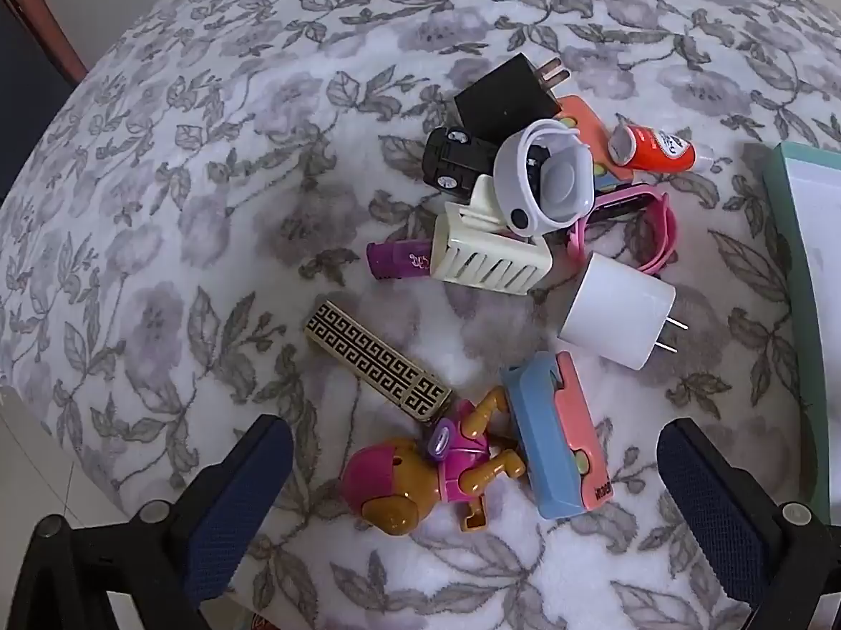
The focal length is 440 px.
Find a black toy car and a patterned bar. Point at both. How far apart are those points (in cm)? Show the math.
Black toy car: at (454, 159), depth ≈ 21.6 cm
Patterned bar: at (378, 358), depth ≈ 19.9 cm
Difference in the image plane ≈ 10.4 cm
Depth difference = 21.6 − 19.9 = 1.7 cm
Total distance = √(difference in the image plane² + depth difference²) = √(10.4² + 1.7²) = 10.5 cm
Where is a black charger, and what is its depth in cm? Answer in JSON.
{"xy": [506, 96], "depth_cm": 22.5}
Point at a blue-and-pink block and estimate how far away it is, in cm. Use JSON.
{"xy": [556, 443], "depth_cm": 15.9}
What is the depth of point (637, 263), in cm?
22.3
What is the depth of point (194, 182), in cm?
27.6
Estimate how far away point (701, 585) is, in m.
0.153
